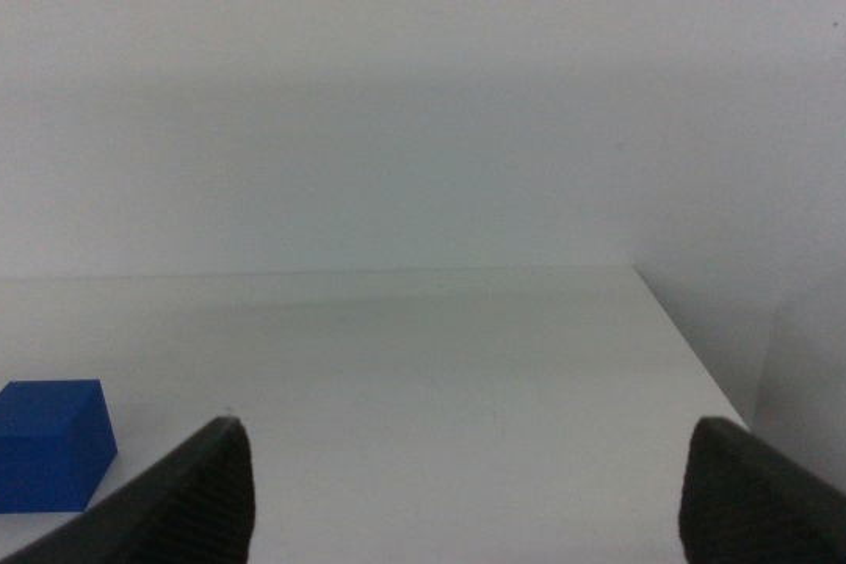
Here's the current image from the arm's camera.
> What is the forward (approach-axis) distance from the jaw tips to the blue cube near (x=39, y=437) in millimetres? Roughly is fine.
200
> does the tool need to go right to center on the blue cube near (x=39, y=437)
No
